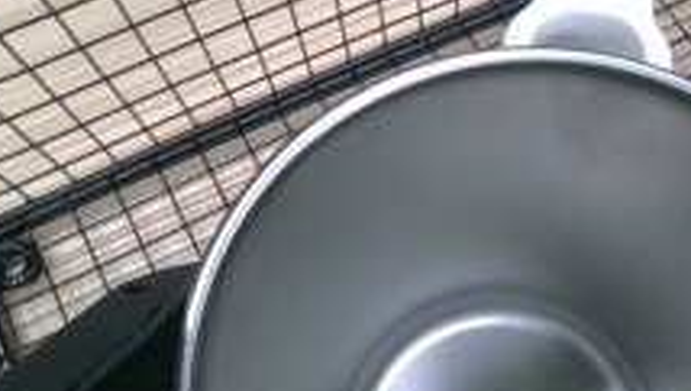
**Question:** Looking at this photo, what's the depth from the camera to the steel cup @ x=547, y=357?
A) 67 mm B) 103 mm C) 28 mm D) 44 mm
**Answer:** B

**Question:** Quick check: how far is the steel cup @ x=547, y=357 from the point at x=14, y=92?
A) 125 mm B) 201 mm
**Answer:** B

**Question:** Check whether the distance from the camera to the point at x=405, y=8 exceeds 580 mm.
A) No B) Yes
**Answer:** A

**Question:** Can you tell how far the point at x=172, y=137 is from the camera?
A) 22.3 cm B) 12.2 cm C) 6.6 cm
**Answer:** A

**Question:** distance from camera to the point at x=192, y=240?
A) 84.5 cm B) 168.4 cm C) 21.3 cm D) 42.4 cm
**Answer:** C

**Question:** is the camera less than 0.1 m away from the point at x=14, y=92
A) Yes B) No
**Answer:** B

